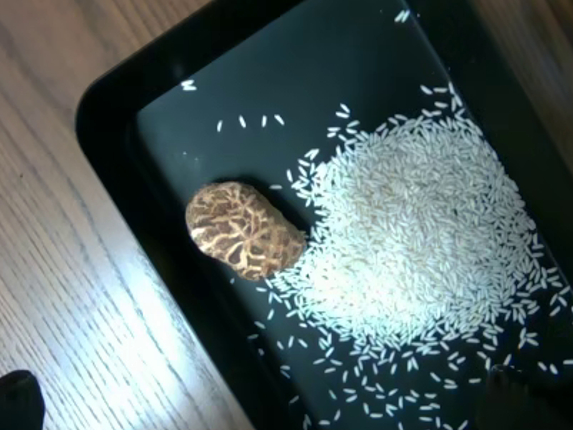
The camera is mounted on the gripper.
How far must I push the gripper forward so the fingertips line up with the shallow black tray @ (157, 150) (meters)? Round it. 0.18 m.
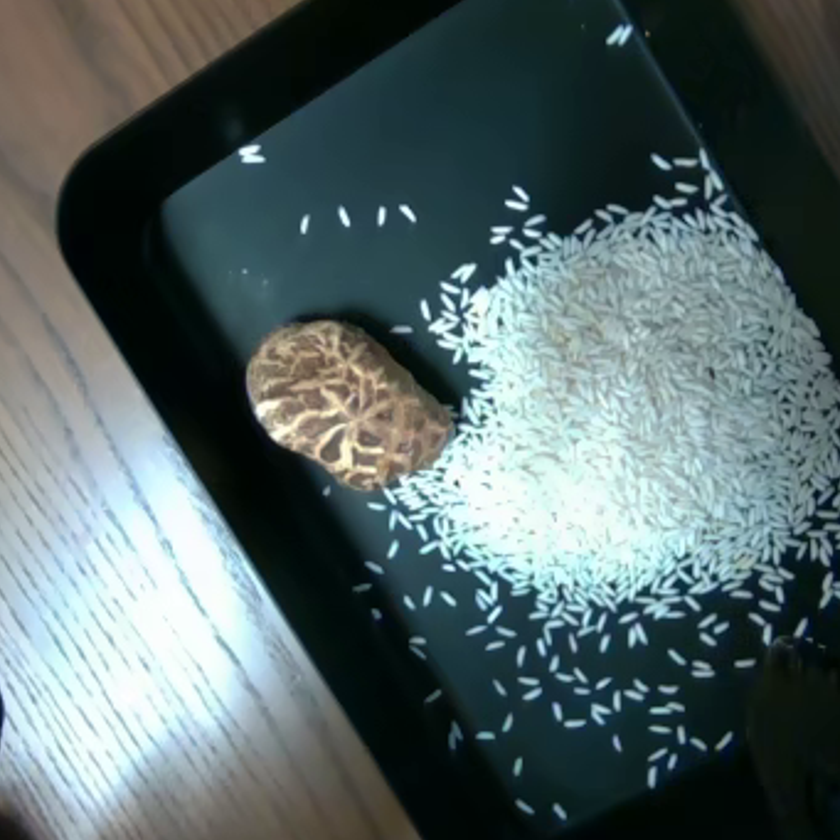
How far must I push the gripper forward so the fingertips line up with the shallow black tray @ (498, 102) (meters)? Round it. 0.19 m.
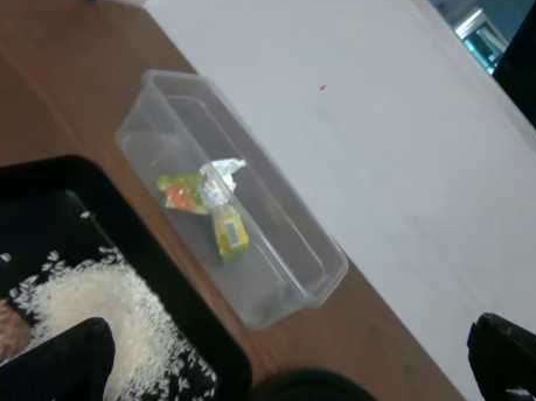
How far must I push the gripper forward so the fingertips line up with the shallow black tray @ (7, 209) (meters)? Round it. 0.21 m.
